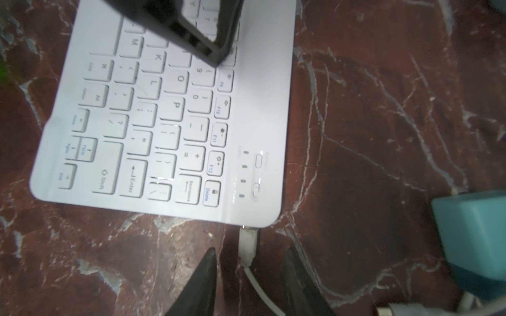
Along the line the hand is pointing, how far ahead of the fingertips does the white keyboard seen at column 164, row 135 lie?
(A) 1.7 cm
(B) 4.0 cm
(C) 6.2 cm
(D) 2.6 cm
(B) 4.0 cm
